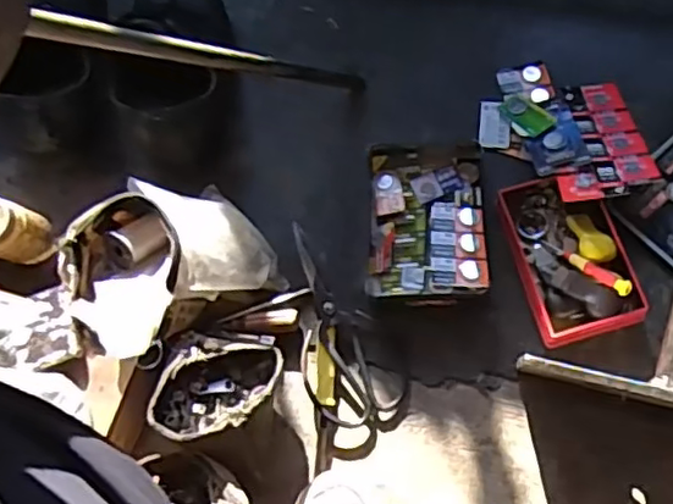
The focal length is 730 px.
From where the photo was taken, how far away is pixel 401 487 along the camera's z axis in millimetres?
640

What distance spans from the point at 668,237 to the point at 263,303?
1.260 feet

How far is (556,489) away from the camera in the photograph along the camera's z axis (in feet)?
2.037

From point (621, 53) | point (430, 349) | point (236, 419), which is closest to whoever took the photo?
point (236, 419)

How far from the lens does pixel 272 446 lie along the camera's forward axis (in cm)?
65.9

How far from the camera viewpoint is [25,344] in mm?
634

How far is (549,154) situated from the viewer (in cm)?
67.6

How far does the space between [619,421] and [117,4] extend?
65.0cm

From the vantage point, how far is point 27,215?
2.271ft

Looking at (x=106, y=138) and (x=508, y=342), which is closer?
(x=508, y=342)

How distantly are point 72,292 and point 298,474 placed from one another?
0.816 feet

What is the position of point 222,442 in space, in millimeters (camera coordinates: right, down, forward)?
(-94, 160, 636)

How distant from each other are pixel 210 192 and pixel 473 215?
0.854ft

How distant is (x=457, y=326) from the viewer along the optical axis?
0.672m

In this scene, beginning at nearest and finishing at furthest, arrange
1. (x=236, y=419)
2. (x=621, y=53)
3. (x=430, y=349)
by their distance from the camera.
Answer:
(x=236, y=419), (x=430, y=349), (x=621, y=53)

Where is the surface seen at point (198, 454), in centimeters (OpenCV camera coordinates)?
(-11.2, 16.6, 62.3)

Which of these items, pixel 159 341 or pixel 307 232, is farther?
pixel 307 232

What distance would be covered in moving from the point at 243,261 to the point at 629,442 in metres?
0.377

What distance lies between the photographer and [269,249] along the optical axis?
0.702 metres

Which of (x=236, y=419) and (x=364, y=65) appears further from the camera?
(x=364, y=65)

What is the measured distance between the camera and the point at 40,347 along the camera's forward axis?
0.630m

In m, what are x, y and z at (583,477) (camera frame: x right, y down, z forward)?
(0.215, 0.197, 0.620)

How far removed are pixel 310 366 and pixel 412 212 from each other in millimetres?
171
